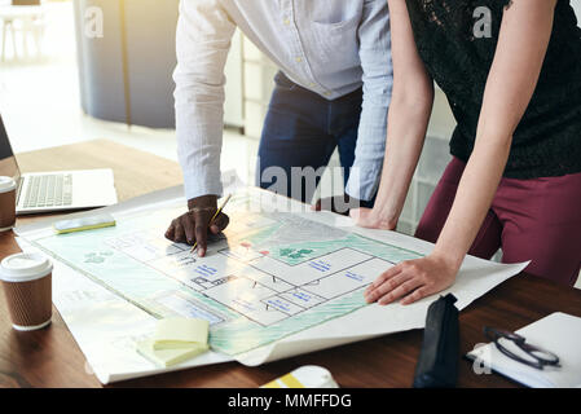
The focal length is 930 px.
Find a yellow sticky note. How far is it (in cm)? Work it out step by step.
Location: (168, 353)
Edges: (137, 351), (207, 349)
Span in the image = sqrt((207 - 137)^2 + (351 - 349)^2) = 70 px
Physical span ≈ 11.2 cm
Distance from the camera = focal length * physical span / span in the image = 930 * 11.2 / 70 = 148.8 cm
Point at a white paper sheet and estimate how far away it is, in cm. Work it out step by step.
Location: (132, 324)
Edges: (62, 312), (524, 265)
Span in the image = sqrt((524 - 62)^2 + (312 - 265)^2) = 464 px
Physical span ≈ 80.4 cm
Distance from the camera = focal length * physical span / span in the image = 930 * 80.4 / 464 = 161.1 cm
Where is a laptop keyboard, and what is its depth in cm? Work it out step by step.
Location: (49, 190)
Edges: (25, 197), (71, 185)
Span in the image = sqrt((71 - 25)^2 + (197 - 185)^2) = 48 px
Physical span ≈ 11.9 cm
Distance from the camera = focal length * physical span / span in the image = 930 * 11.9 / 48 = 230.6 cm
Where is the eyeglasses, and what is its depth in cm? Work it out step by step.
Location: (520, 348)
Edges: (484, 331), (559, 365)
Span in the image = sqrt((559 - 484)^2 + (365 - 331)^2) = 82 px
Physical span ≈ 13.2 cm
Distance from the camera = focal length * physical span / span in the image = 930 * 13.2 / 82 = 149.7 cm
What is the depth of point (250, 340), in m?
1.555
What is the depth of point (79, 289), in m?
1.743
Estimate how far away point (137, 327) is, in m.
1.602
